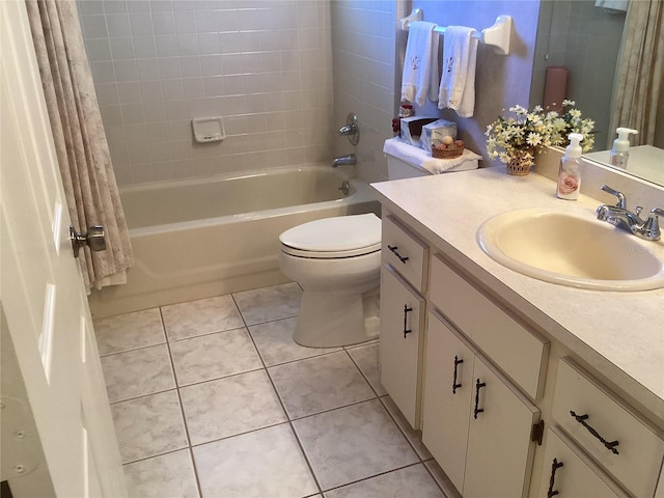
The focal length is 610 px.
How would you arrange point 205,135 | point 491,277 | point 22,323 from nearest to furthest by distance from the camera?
1. point 22,323
2. point 491,277
3. point 205,135

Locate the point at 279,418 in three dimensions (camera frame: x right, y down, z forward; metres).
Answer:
(-0.19, 0.60, 2.15)

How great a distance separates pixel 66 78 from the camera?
226 cm

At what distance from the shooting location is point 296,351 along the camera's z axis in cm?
254

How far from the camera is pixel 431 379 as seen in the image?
1756 mm

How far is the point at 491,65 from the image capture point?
2.12 metres

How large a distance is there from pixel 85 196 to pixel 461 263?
1.66 metres

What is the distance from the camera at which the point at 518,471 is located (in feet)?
4.58

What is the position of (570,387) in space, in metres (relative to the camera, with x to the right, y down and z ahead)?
(0.47, 0.27, 1.18)

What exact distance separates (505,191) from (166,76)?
2.09m

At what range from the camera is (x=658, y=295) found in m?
1.23

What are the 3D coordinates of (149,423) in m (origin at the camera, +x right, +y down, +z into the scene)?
(-0.64, 0.62, 2.14)

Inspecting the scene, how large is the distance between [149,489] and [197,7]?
2.35 m

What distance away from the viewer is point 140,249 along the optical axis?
2.81 m

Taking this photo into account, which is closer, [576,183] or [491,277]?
[491,277]

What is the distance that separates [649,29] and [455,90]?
703 millimetres

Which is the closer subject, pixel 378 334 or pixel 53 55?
pixel 53 55

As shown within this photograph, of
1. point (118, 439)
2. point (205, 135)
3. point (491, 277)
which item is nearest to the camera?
point (491, 277)

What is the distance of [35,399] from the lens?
548mm

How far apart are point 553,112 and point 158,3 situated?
2114 mm

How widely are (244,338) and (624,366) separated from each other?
1846 mm

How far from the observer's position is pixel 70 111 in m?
2.31

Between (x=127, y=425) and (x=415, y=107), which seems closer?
(x=127, y=425)
